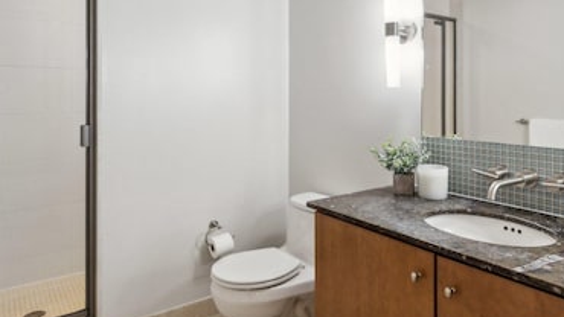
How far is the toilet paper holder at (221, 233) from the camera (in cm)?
245.5
